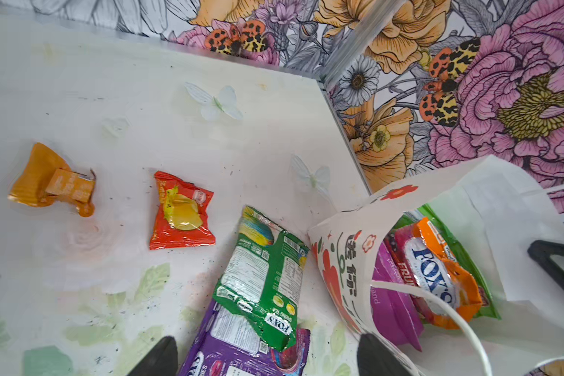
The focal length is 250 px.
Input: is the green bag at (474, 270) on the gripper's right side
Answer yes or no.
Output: Yes.
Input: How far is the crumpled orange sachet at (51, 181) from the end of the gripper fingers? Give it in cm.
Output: About 32.5 centimetres.
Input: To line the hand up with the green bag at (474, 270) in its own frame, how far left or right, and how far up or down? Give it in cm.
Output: 23.4 centimetres to the right and 9.8 centimetres down.
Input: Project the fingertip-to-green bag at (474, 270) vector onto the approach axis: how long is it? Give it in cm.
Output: About 16.3 centimetres.
